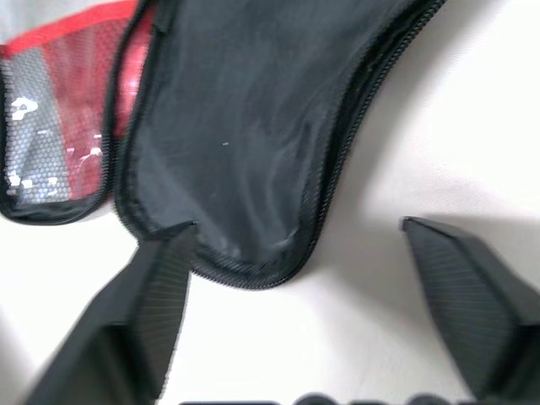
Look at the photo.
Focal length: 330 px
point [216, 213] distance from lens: 5.1 in
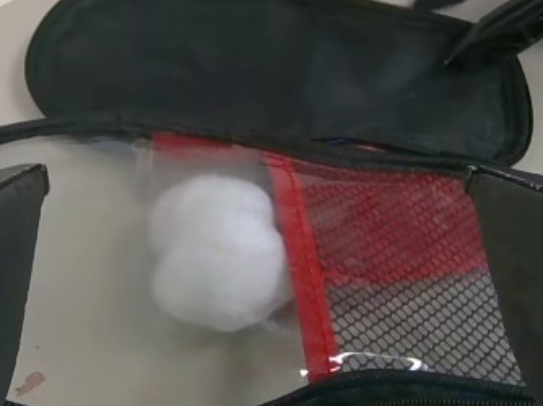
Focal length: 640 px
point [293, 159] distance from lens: 11.0 in
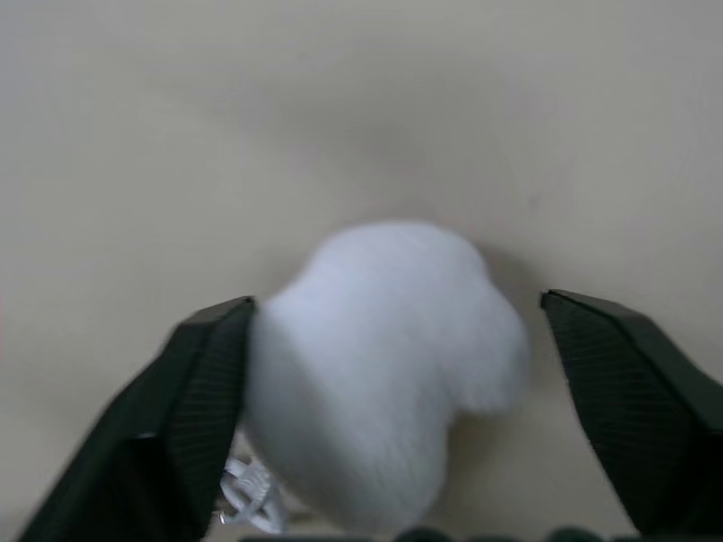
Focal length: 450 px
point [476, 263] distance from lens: 3.9 in
